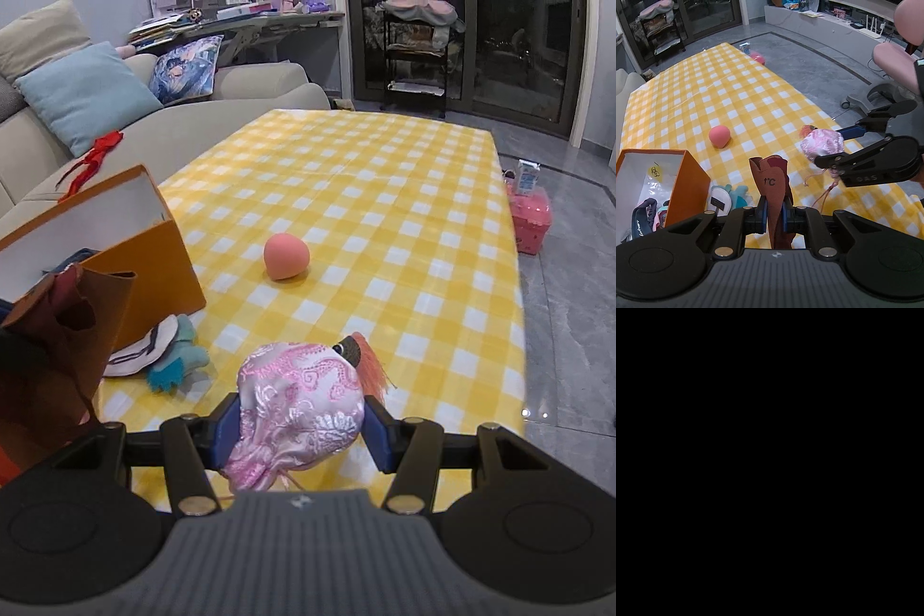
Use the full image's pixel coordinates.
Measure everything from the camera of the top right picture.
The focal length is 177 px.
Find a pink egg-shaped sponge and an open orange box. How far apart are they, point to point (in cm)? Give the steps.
Pink egg-shaped sponge: pixel (719, 136), depth ≈ 39.8 cm
Open orange box: pixel (680, 189), depth ≈ 26.1 cm
Gap across the image ≈ 10.7 cm
Depth gap = 39.8 − 26.1 = 13.7 cm
Distance = √(gap across the image² + depth gap²) = √(10.7² + 13.7²) = 17.4 cm
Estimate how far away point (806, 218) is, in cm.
9.1
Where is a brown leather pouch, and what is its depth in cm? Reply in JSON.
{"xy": [772, 182], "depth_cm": 14.5}
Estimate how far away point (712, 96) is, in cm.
53.5
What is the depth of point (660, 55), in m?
1.650
